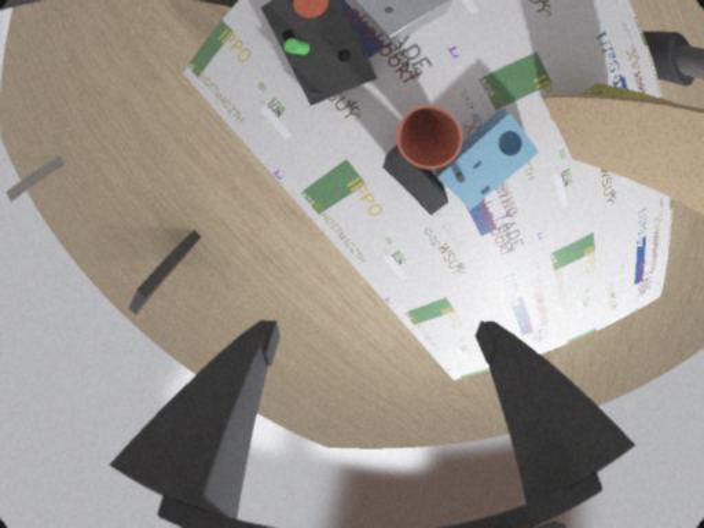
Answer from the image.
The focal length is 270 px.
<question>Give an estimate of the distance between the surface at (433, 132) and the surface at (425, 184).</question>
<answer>0.075 m</answer>
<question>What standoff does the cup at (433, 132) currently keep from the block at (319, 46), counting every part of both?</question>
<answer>0.056 m</answer>
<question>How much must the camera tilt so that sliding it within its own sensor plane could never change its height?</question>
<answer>41°</answer>
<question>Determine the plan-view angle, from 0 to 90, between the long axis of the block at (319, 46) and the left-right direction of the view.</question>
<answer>67°</answer>
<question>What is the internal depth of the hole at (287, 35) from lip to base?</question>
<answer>0.023 m</answer>
